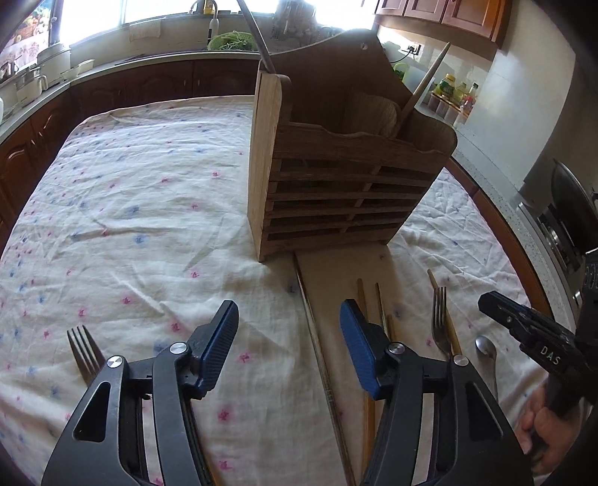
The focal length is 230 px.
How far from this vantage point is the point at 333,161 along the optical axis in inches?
5.01

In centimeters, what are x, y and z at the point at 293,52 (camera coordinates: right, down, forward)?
(0.4, -13.0, 11.5)

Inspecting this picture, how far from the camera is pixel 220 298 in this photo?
0.162 metres

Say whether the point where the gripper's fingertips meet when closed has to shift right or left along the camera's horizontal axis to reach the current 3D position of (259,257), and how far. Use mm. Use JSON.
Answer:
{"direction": "left", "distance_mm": 22}

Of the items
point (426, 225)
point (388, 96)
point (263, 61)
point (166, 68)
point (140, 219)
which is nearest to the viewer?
point (263, 61)

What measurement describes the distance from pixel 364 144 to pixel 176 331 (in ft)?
0.559

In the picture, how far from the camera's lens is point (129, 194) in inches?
8.06

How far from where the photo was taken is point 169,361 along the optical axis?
0.066 m

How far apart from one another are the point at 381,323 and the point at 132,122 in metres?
0.477

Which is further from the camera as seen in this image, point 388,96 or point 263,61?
point 388,96

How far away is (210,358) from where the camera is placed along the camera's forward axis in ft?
0.246

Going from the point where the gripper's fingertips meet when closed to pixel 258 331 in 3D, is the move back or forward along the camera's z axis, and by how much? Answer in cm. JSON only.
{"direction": "forward", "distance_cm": 2.3}

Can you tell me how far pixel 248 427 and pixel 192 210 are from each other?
0.620 ft

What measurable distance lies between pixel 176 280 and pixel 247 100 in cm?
36.3

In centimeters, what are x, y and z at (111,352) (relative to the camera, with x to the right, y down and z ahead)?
(-12.5, 7.6, 11.5)

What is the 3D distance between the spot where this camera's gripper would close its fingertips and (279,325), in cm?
3.7

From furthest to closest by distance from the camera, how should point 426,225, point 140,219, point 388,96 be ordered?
point 426,225 > point 140,219 > point 388,96

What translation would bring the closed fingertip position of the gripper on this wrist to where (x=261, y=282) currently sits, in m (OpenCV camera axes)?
(-0.020, -0.006, 0.047)

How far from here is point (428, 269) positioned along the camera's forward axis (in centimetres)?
22.3

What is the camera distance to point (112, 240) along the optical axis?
168 mm

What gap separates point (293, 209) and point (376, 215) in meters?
0.081

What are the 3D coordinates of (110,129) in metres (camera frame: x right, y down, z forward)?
(-0.323, -0.210, 0.286)

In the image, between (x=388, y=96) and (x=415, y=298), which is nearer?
(x=388, y=96)

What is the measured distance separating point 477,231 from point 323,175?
34.8 centimetres

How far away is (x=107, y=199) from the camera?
0.638ft

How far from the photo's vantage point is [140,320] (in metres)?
0.136
